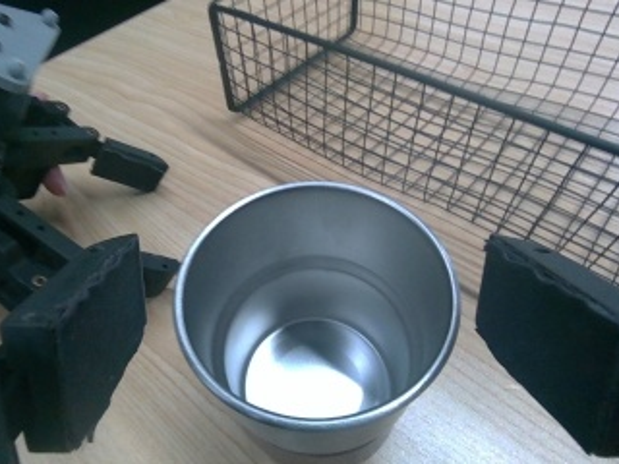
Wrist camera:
**Question:** Please estimate how far the steel cup at pixel (x=320, y=316) lies from the point at (x=31, y=76). I need it in centimetres. Tell me briefly.
**Answer:** Roughly 14.2 centimetres in a straight line.

**Question:** Estimate the camera's range to the point at (x=538, y=49). I need it in centimetres. Tell me briefly.
**Answer:** Estimated at 33.8 centimetres.

**Question:** Compared with the point at (x=31, y=76), is the steel cup at pixel (x=320, y=316) closer to the camera?
**Answer:** no

**Question:** What's the camera depth reading for the point at (x=231, y=356) (centimetres)? Tell me briefly.
**Answer:** Somewhere near 16.0 centimetres.

